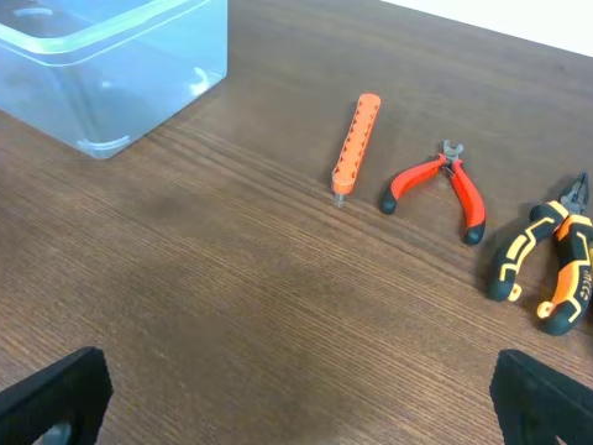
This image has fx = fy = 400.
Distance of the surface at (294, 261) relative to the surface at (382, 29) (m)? Roughly 0.379 m.
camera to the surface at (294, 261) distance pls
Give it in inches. Roughly 10.4 in.
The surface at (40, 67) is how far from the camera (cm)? Roughly 24.5 cm.
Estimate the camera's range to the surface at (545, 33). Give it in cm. Roughly 50.6 cm.
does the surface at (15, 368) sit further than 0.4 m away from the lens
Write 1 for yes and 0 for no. 0
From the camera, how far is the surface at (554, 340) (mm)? Roughly 237 mm.
